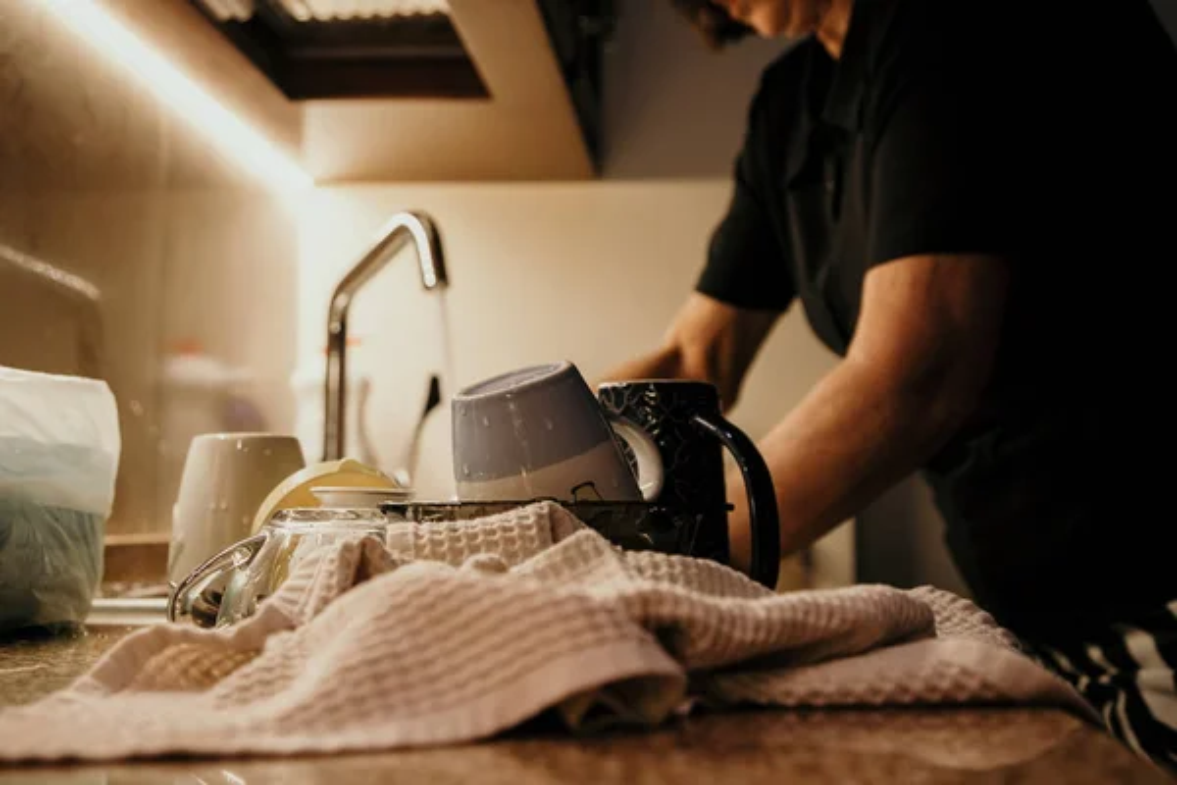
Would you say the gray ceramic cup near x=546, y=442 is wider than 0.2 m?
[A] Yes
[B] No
[B] No

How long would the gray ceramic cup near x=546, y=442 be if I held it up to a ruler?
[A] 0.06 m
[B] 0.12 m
[B] 0.12 m

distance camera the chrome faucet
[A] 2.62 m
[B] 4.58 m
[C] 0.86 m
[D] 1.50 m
[D] 1.50 m

